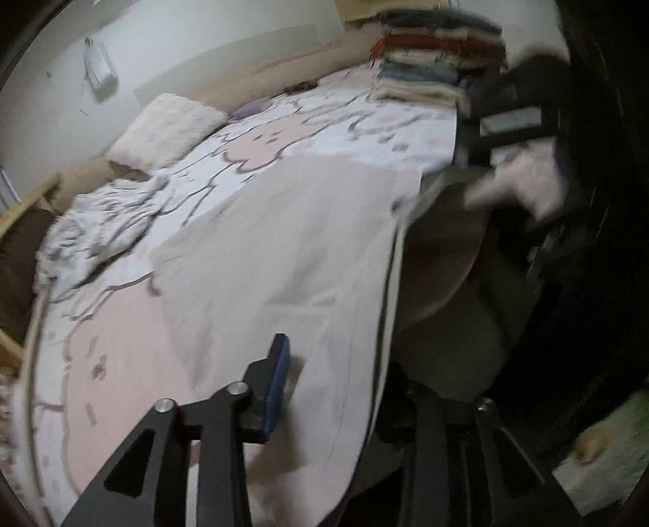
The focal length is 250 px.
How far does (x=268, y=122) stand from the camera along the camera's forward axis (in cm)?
60.6

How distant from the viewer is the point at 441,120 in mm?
335

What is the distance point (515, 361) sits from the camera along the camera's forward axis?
12.7 centimetres

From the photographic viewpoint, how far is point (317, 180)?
268mm

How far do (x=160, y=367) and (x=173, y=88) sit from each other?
137.5 cm

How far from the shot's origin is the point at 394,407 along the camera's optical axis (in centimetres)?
7.1

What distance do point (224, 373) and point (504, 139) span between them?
8.07 inches

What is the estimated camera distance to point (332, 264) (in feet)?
0.583

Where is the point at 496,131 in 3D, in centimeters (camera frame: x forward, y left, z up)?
(8.1, -8.3, 6.9)

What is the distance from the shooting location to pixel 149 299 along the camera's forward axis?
23.9cm

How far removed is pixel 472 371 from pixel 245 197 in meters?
0.290

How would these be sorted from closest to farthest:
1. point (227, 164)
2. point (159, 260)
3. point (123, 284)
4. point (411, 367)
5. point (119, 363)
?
1. point (411, 367)
2. point (119, 363)
3. point (159, 260)
4. point (123, 284)
5. point (227, 164)

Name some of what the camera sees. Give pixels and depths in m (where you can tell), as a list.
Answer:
- fluffy cushion (166, 130): 0.634 m
- crumpled white patterned cloth (102, 219)
- large beige garment (284, 251): 0.202 m

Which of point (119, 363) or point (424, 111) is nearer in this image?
point (119, 363)

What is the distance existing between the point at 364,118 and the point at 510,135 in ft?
1.402

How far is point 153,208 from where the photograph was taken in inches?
17.35

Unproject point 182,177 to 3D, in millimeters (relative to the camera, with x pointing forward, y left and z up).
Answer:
(534, 360, 257)

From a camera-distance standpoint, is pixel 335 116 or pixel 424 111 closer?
pixel 424 111
